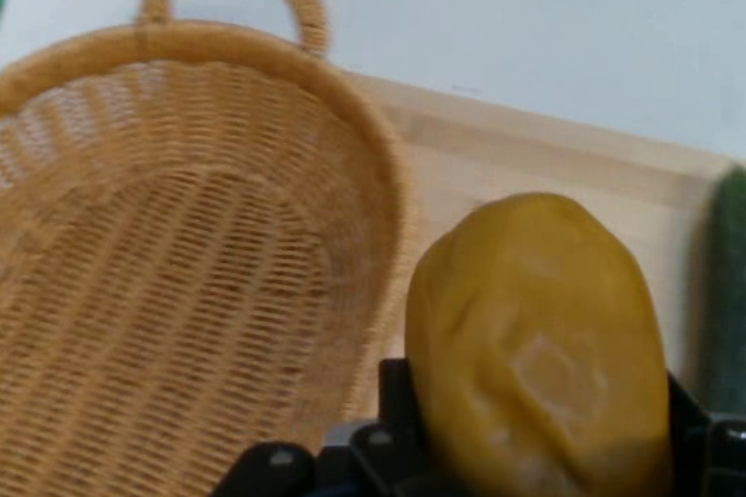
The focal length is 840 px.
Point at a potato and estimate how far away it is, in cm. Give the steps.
Position in the image: (538, 359)
Edge pixels: (413, 377), (663, 353)
Span in pixels = √((663 - 413)² + (377 - 353)²) = 251 px
Physical span ≈ 4.6 cm
Depth = focal length · physical span / span in pixels = 840 · 4.6 / 251 = 15.4 cm
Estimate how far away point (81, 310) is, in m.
0.449
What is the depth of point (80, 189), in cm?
48.4
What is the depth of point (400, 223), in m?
0.383
